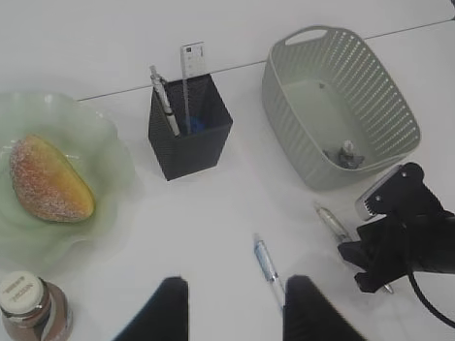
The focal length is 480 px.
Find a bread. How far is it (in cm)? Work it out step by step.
Pixel: (49, 189)
Edges: (15, 144), (75, 222)
Size in the image = sqrt((75 - 15)^2 + (222 - 144)^2) = 98 px
Physical size: about 11.0 cm
Depth = focal length * physical size / size in the image = 480 * 11.0 / 98 = 53.9 cm
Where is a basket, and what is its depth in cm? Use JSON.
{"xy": [330, 94], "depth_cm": 74.4}
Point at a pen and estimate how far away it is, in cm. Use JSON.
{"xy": [270, 273], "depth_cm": 58.6}
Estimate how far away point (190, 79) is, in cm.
56.7
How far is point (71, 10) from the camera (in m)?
0.71
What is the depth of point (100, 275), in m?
0.55
